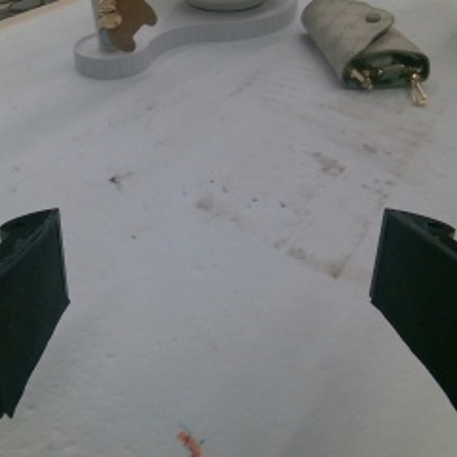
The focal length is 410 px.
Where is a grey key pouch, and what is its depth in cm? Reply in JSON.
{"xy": [377, 61], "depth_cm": 27.7}
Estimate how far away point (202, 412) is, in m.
0.14
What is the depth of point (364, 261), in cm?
17.8
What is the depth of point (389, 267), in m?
0.10
